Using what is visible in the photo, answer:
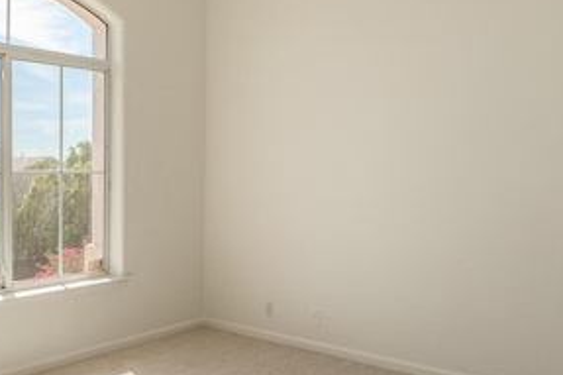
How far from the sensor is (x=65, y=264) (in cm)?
399

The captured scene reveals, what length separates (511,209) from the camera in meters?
3.35

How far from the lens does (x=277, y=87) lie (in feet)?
14.1

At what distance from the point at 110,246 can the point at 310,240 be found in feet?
4.67

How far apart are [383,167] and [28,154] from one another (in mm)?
2265

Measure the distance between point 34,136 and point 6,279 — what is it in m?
0.92

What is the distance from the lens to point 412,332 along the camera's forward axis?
372cm

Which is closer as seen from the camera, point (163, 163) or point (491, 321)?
point (491, 321)

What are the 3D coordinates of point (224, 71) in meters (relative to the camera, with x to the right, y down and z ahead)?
(-0.45, -0.91, 4.61)

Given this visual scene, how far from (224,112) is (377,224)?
61.0 inches

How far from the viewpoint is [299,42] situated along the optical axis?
417cm

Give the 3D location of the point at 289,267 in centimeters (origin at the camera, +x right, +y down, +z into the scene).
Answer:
(5, 57, 429)

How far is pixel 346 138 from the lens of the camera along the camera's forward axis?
3.97 metres

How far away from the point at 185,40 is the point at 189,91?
1.29 ft

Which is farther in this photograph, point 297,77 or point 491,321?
point 297,77

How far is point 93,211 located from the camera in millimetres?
4178

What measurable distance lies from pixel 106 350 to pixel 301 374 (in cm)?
137

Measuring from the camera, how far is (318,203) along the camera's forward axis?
4.12 m

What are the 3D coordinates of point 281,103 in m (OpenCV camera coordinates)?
(-0.01, -0.61, 4.29)

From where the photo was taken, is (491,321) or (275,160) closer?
(491,321)

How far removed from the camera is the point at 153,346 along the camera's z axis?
422 cm
